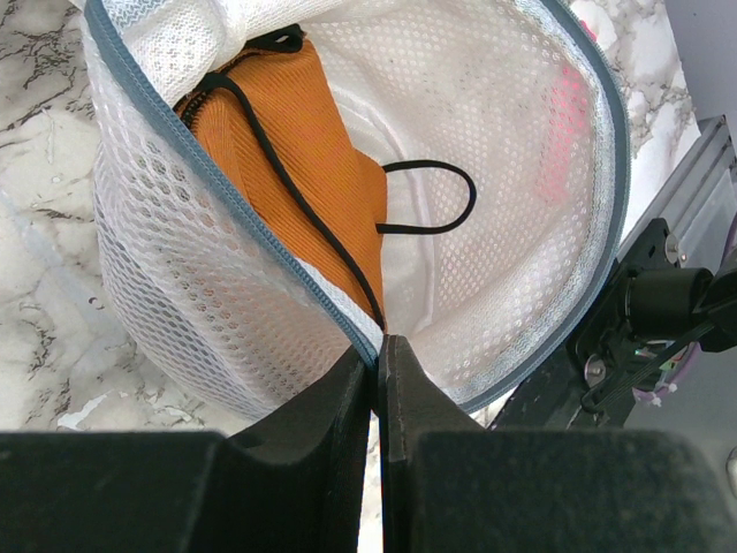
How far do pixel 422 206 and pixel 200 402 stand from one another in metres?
0.139

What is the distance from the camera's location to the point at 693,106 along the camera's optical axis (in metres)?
0.534

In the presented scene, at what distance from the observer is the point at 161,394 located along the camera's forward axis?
8.43 inches

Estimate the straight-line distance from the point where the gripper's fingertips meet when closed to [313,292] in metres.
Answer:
0.036

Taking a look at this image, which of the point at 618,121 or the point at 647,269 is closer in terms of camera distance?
the point at 618,121

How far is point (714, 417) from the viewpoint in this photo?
1.830 ft

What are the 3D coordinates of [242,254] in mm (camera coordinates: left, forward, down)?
(30, 123, -5)

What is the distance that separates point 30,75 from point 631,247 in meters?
0.446

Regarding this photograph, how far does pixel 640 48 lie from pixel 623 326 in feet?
0.887

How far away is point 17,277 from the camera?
18.7 centimetres

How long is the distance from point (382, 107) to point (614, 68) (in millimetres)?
309

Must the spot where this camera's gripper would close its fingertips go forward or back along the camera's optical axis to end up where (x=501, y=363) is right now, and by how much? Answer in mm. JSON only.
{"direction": "forward", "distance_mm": 19}

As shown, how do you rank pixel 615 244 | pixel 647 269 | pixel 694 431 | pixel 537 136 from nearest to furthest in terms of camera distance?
1. pixel 615 244
2. pixel 537 136
3. pixel 647 269
4. pixel 694 431

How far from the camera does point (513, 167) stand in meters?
0.206

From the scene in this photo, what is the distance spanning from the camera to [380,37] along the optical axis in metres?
0.208

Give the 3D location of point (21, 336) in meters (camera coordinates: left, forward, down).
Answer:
(0.125, 0.187, 0.022)

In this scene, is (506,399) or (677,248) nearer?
(506,399)

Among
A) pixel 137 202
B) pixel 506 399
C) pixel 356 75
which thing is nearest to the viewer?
pixel 137 202

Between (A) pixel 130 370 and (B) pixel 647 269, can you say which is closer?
(A) pixel 130 370

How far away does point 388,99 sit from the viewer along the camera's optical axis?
0.763ft

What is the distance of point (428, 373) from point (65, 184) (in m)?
0.154

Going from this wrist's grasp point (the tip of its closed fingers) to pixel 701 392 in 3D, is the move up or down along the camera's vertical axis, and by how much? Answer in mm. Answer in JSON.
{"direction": "down", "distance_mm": 110}

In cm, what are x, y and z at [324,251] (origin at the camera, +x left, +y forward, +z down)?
(1.9, 22.0, -1.1)

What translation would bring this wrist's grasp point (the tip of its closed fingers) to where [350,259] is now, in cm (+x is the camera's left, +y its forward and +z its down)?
(1.1, 7.6, -2.8)

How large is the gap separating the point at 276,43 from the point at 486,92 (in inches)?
3.34

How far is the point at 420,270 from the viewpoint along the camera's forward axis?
0.259 metres

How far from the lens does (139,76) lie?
4.03 inches
